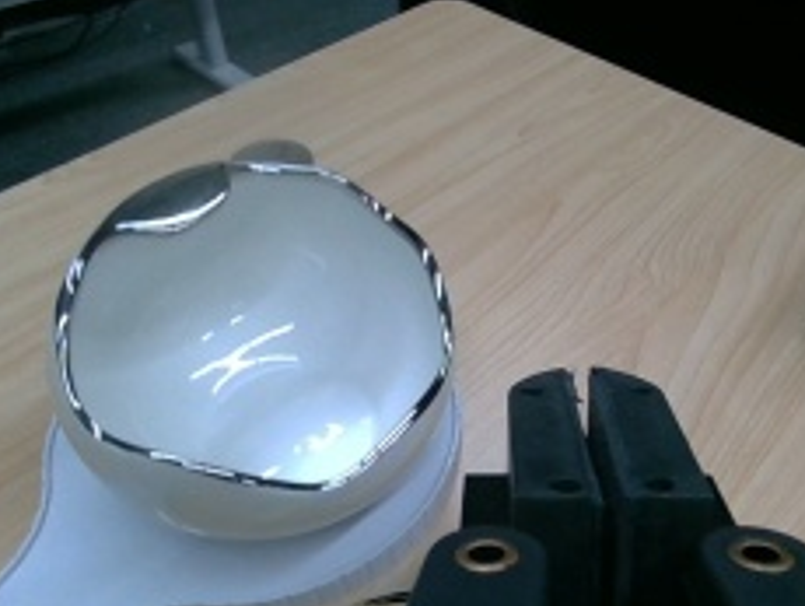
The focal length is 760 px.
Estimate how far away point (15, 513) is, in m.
0.300
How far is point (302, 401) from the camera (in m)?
0.319
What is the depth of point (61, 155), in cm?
150.6
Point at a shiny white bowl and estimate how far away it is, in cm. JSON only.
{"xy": [253, 327], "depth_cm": 31.5}
